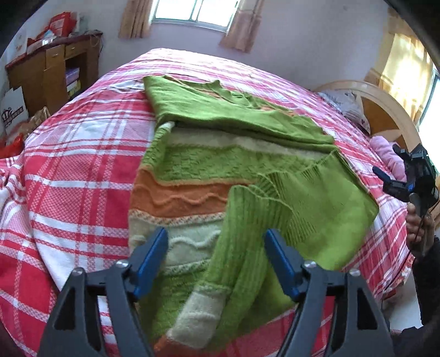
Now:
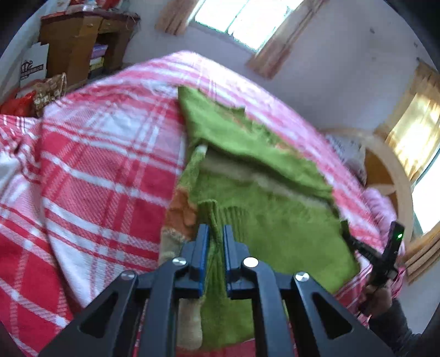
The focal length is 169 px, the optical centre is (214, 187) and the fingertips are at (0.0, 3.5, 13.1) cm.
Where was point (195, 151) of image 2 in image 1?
[158, 128]
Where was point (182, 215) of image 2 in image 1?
[148, 194]
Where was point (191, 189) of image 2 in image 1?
[155, 165]
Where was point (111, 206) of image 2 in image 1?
[85, 203]
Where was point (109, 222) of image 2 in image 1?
[85, 218]
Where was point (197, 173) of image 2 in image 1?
[162, 149]
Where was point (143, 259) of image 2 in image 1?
[121, 248]
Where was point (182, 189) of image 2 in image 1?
[144, 167]
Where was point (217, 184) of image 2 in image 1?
[191, 156]
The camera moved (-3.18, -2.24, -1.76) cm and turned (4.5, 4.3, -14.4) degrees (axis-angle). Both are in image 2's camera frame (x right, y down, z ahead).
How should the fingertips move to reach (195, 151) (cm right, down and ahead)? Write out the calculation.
Match in image 1: (158, 128)
Lens distortion: small
With the camera's turn undone = (158, 128) rotated by (-4.5, -4.3, 14.4) degrees = (160, 128)
Parallax in x = 160 − 195 = -35 px
Pixels from centre = 160 − 214 = -54 px
Depth = (focal length × move right − pixels from centre × move ahead) / parallax = (169 × (-3.18) − (-54) × (-1.76)) / (-35) = (-537.42 − 95.04) / (-35) = -632.46 / (-35) = 18.1 cm
Right of the camera ≈ -2.2 cm
Down from the camera ≈ -3.9 cm
Offset = (right, down, depth) − fingertips = (-2.2, -3.9, 18.1) − (0.0, 3.5, 13.1) = (-2.2, -7.4, 5.0) cm
Would the fingertips close on that exact spot? no
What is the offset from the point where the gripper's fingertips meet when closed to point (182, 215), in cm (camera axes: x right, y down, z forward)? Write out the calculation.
Match in image 1: (148, 194)
Lens distortion: small
With the camera's turn undone = (148, 194) rotated by (-4.5, -4.3, 14.4) degrees = (132, 189)
Parallax in x = 132 − 182 = -50 px
Pixels from centre = 132 − 214 = -82 px
Depth = (focal length × move right − pixels from centre × move ahead) / parallax = (169 × (-3.18) − (-82) × (-1.76)) / (-50) = (-537.42 − 144.32) / (-50) = -681.74 / (-50) = 13.6 cm
Right of the camera = (x − centre x) × depth / focal length = (182 − 214) × 13.6 / 169 = -2.6 cm
Down from the camera = (y − centre y) × depth / focal length = (215 − 187) × 13.6 / 169 = 2.3 cm
Offset = (right, down, depth) − fingertips = (-2.6, 2.3, 13.6) − (0.0, 3.5, 13.1) = (-2.6, -1.2, 0.5) cm
Would the fingertips close on that exact spot? maybe
